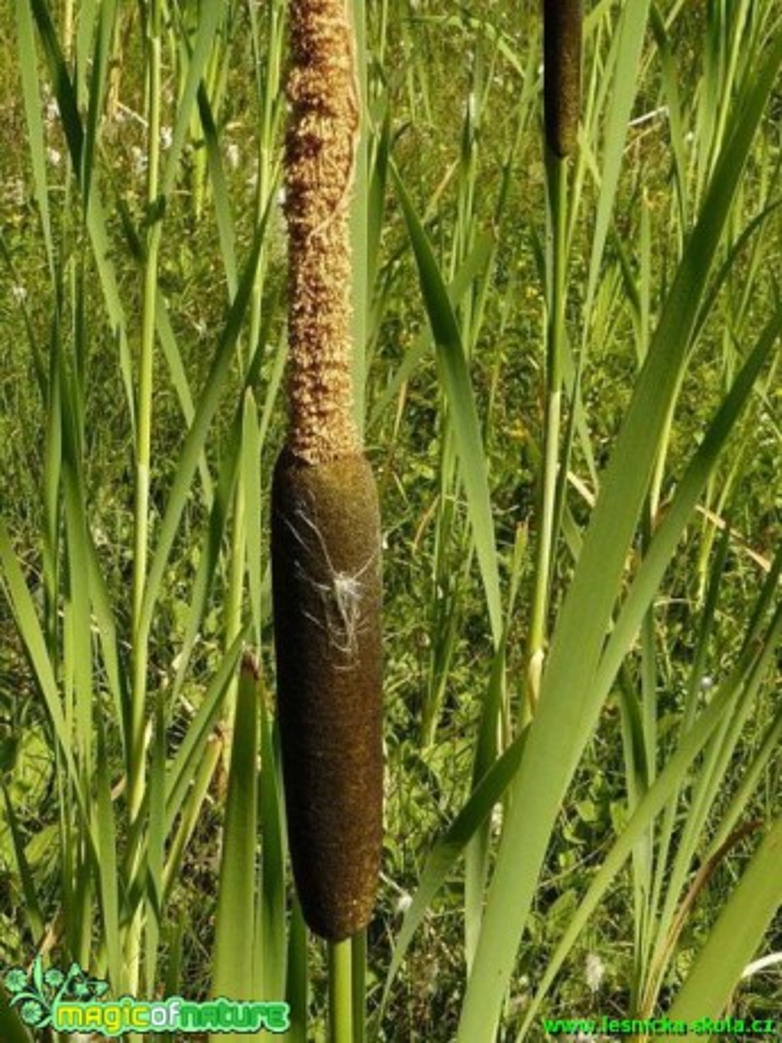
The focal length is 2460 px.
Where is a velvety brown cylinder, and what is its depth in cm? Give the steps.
Location: (332, 685)
Endpoints: (323, 463), (341, 939)
Size in pixels = √((341 − 323)² + (939 − 463)²) = 476 px
Real size ≈ 16.0 cm
Depth = focal length × real size ÷ size in pixels = 2460 × 16.0 ÷ 476 = 82.7 cm
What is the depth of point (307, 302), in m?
0.779
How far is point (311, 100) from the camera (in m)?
0.769
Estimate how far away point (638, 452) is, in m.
0.818
